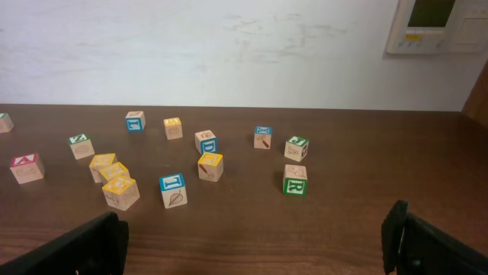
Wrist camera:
how far is the cube @ (x=26, y=164) away from the gripper tips
Give it in centimetres. Round it.
roughly 41cm
